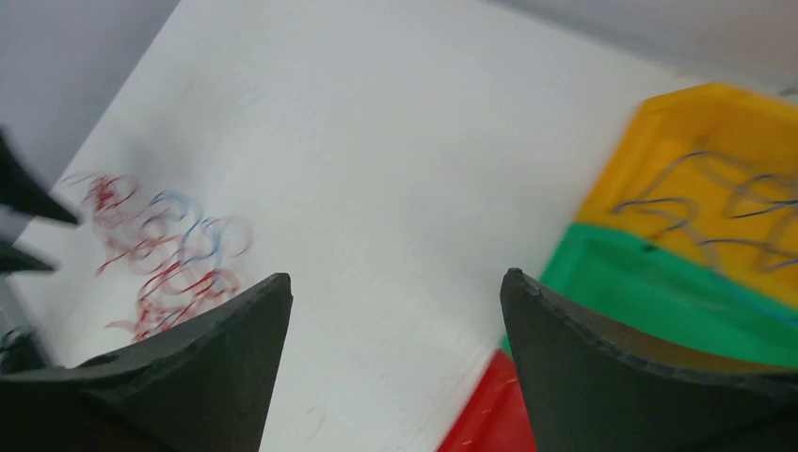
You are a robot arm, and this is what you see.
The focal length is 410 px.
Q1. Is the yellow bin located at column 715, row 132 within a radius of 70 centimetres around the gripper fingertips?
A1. Yep

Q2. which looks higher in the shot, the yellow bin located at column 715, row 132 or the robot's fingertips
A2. The yellow bin located at column 715, row 132

